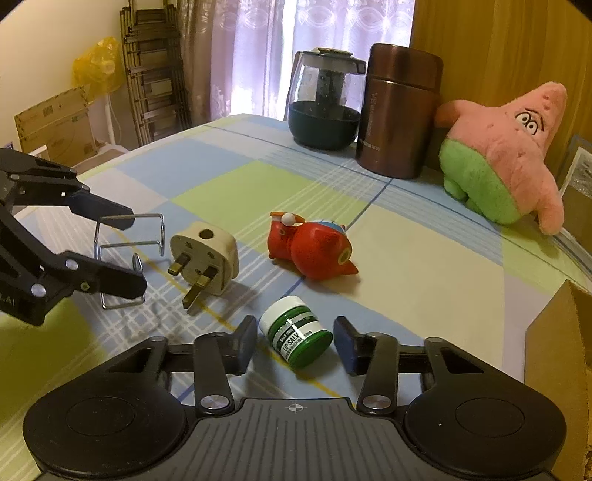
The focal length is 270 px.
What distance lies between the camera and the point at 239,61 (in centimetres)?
133.6

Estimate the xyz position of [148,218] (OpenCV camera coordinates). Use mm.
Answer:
(-148, -37, 254)

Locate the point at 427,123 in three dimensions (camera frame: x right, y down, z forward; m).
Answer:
(0.187, -0.184, 0.324)

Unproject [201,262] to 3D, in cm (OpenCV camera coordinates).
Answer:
(-5.9, 0.5, 17.1)

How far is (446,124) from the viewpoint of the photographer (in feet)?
1.072

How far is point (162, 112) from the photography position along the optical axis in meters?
1.738

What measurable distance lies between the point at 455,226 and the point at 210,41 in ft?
6.168

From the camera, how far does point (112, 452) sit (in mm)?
34

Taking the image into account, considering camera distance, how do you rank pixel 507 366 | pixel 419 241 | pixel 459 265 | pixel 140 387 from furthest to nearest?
pixel 419 241
pixel 459 265
pixel 507 366
pixel 140 387

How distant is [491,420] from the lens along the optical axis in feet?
0.138

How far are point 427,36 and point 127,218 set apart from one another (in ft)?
1.563

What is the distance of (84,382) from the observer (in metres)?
0.052

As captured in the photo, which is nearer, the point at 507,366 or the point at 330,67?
the point at 507,366

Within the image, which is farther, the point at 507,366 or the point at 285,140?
the point at 285,140

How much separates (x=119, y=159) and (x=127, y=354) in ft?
1.368

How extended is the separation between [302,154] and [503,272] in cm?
31.8

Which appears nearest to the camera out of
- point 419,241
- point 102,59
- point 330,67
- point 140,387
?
point 140,387

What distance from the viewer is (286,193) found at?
30.9 cm

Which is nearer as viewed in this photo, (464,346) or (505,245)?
(464,346)

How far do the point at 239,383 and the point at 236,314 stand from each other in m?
0.050

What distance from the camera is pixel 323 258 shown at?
0.609ft

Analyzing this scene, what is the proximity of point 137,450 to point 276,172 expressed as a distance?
0.343 m

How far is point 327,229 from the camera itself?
0.186 metres
